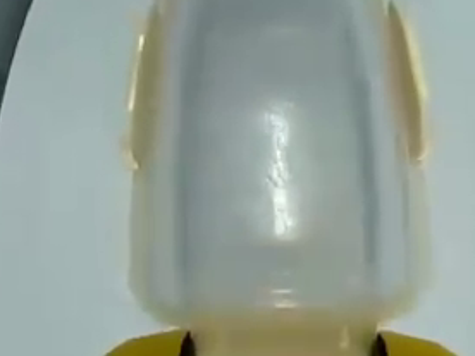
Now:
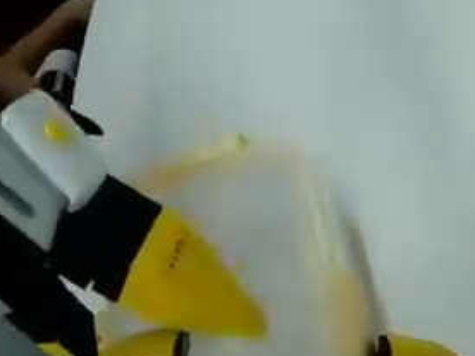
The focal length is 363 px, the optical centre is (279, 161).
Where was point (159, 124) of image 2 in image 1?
out of view
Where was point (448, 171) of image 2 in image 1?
[419, 41]
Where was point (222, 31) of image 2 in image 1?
out of view
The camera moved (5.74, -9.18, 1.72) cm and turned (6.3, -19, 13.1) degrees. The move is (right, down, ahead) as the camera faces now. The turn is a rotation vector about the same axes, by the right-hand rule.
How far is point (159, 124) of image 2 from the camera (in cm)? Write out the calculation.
Same point in image 1: out of view, so can't triangulate
Depth ≈ 26.8 cm
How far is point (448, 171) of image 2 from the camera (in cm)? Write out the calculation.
Same point in image 1: (419, 41)
Lens distortion: too large to triangulate
Depth ≈ 17.8 cm
